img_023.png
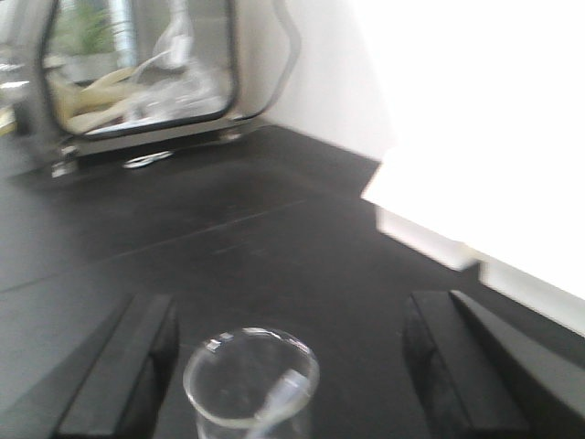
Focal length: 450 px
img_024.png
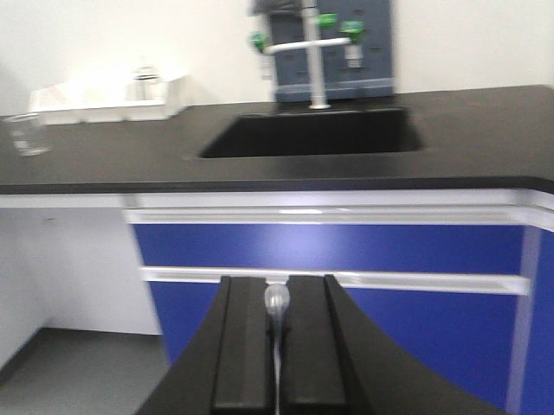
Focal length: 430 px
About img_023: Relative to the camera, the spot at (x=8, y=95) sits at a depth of 82.8 cm.
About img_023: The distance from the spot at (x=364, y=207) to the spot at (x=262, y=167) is 25.7 cm.
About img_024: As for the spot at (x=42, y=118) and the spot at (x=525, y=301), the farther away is the spot at (x=42, y=118).
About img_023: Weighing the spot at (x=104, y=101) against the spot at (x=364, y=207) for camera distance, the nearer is the spot at (x=364, y=207).
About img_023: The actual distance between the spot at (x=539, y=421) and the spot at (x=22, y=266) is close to 63.2 cm.
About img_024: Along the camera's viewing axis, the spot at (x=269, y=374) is 8.5 cm out.
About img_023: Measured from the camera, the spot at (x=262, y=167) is 88.8 cm away.
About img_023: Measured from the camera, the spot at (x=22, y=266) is 57.9 cm away.
